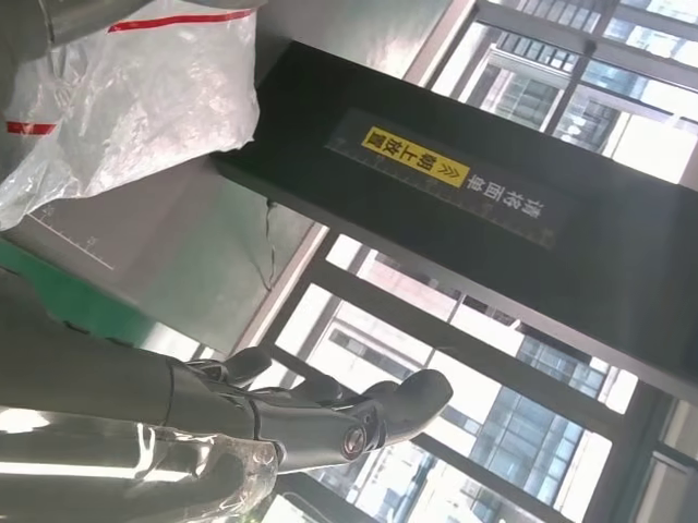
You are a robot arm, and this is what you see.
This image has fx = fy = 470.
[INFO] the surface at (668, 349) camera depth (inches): 13.4
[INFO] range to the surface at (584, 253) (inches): 14.4
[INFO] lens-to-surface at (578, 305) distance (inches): 13.9
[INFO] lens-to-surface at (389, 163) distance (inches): 15.8
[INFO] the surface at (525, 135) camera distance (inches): 15.8
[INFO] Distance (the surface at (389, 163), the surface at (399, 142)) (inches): 0.9
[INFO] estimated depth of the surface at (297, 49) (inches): 17.8
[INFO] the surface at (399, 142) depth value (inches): 16.0
